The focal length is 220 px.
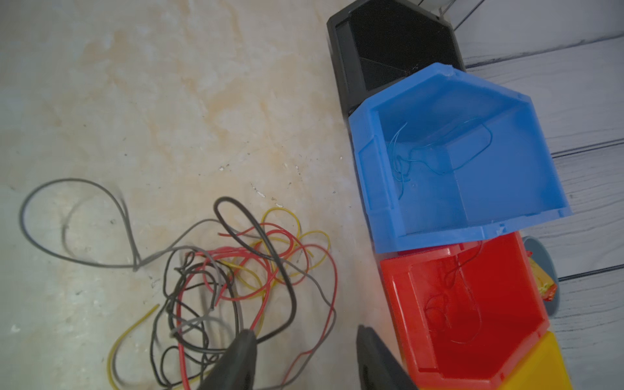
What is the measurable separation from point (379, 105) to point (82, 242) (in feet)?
0.901

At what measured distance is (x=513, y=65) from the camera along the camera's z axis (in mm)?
418

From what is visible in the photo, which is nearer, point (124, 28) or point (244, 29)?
point (124, 28)

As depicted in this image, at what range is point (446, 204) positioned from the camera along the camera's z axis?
333 millimetres

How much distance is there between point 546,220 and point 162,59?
0.400m

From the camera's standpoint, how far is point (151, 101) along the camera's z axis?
0.642 feet

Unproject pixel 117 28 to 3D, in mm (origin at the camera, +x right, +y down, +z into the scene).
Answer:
(-171, -151, 197)

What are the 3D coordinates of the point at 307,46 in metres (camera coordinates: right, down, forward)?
(0.000, -0.197, 0.288)

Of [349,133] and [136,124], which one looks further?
[349,133]

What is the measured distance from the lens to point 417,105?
0.780ft

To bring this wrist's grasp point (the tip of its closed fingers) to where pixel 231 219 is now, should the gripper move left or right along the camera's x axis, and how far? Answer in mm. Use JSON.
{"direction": "left", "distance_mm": 71}

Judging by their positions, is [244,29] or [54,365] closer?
[54,365]

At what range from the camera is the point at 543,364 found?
24.1 centimetres

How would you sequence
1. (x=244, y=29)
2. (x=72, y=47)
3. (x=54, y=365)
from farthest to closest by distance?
(x=244, y=29) > (x=72, y=47) > (x=54, y=365)

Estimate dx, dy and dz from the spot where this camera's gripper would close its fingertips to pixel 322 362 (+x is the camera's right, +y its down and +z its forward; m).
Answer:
(0.014, 0.088, 0.114)

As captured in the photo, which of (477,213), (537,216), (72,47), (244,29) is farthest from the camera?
(477,213)

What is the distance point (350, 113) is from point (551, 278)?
41.4 cm

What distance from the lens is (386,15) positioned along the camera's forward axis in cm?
26.7

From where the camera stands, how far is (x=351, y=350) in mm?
224

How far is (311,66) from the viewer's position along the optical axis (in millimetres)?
283

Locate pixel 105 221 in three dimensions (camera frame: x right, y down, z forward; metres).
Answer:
(-0.153, 0.009, 0.165)

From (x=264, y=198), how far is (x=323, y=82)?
0.566 feet

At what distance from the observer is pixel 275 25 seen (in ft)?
0.894

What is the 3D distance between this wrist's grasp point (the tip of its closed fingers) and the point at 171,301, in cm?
13.0

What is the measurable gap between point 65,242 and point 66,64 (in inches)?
5.26

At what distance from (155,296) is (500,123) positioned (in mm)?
434

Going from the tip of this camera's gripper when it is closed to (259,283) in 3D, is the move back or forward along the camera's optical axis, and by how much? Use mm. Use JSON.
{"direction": "forward", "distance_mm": 105}
